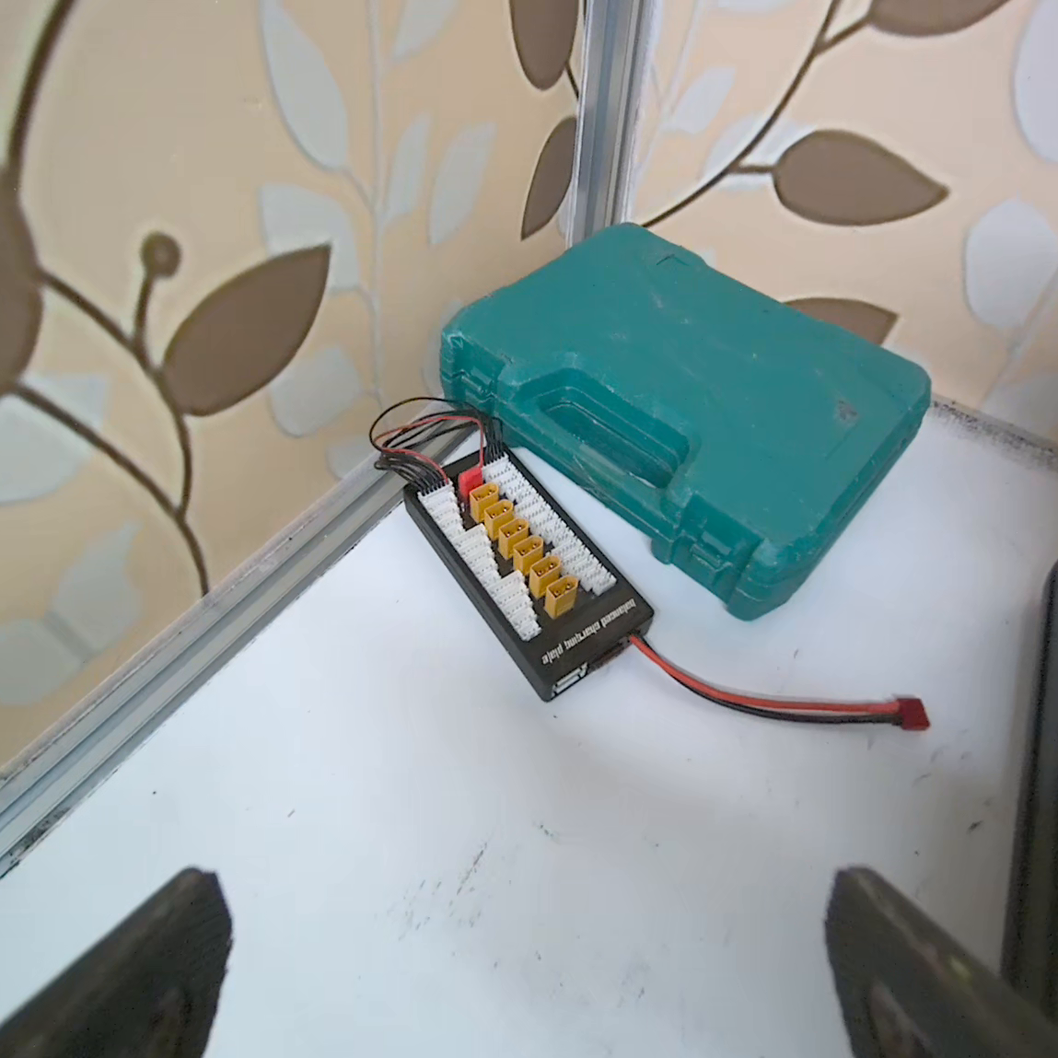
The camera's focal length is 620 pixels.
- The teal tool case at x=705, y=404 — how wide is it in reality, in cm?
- 23.3 centimeters or so.
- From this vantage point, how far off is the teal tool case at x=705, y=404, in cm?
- Maybe 33.3 centimeters.
